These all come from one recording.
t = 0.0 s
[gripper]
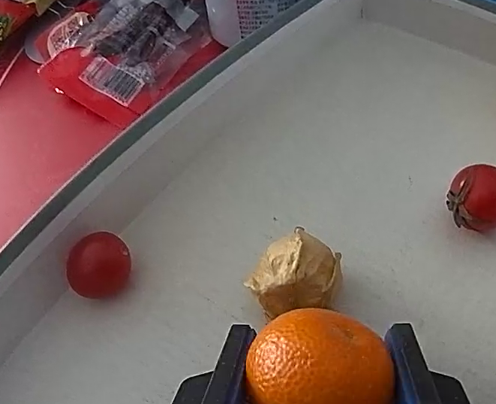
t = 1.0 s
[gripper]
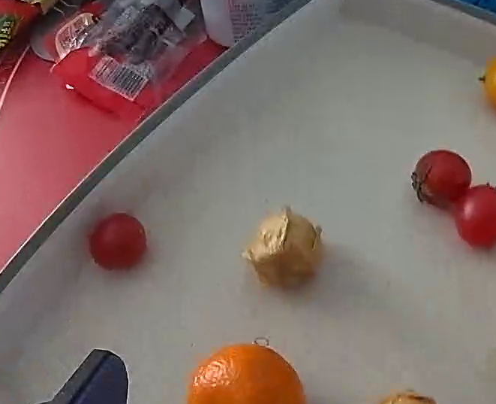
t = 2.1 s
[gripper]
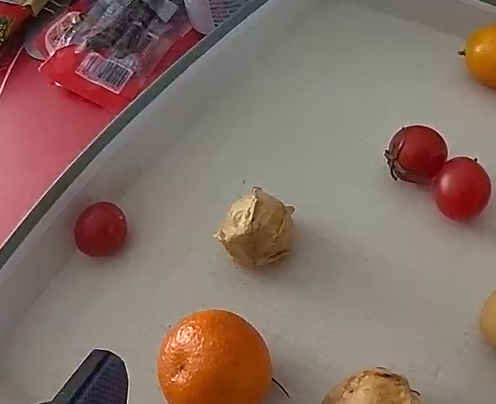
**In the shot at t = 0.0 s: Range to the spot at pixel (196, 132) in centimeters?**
18.1

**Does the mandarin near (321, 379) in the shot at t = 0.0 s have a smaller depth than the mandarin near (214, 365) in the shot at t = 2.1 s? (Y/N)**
Y

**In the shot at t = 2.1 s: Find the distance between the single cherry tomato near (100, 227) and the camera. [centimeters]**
18.0

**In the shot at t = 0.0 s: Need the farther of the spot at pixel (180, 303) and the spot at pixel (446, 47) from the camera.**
spot at pixel (446, 47)

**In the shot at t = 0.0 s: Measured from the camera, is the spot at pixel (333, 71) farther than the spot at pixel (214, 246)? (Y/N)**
Y

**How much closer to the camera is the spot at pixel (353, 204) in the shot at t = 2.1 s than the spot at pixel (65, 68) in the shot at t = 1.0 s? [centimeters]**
6.3

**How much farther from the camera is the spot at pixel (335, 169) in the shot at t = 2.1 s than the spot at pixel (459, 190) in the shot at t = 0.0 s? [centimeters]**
5.4

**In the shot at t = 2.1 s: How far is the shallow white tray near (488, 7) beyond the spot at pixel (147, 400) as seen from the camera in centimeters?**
5.4

